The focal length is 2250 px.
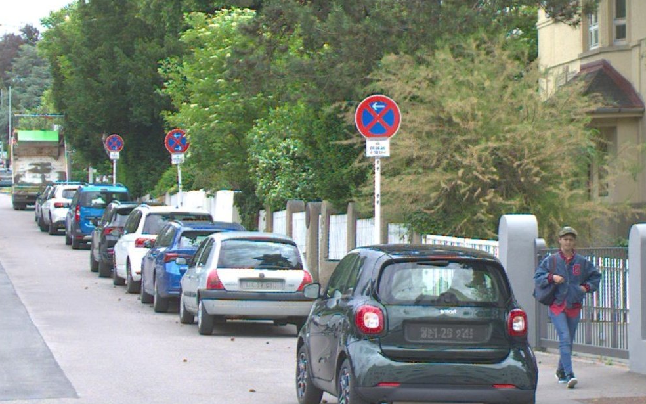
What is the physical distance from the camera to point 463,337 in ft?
61.6

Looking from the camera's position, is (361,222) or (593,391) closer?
(593,391)

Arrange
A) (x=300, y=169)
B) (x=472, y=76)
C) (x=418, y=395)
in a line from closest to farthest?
(x=418, y=395) < (x=472, y=76) < (x=300, y=169)

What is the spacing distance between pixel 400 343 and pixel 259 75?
83.2 feet

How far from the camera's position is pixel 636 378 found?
77.1 ft

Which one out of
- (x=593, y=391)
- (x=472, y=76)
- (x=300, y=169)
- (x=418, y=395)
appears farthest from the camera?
(x=300, y=169)

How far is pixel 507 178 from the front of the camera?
34341mm

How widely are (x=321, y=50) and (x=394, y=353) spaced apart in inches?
991

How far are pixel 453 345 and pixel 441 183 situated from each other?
1554cm

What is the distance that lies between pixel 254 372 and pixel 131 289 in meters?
18.6

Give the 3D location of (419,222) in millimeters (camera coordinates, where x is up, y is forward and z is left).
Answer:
(-322, 35580, -1525)

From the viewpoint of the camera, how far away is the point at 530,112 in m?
34.5

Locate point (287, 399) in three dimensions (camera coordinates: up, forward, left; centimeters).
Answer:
(-189, 2171, 35)

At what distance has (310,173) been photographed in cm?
4956

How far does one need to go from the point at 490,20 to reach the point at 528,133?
3.49 m

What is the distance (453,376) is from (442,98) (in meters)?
16.7

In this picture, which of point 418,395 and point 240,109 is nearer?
point 418,395

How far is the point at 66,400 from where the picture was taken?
21.0 m

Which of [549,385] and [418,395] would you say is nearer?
[418,395]

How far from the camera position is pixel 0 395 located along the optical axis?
22.0 metres

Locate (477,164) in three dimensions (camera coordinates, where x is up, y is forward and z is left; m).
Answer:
(0.57, 34.72, -2.38)

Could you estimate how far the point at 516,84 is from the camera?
1407 inches

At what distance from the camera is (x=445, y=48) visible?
37.2 meters
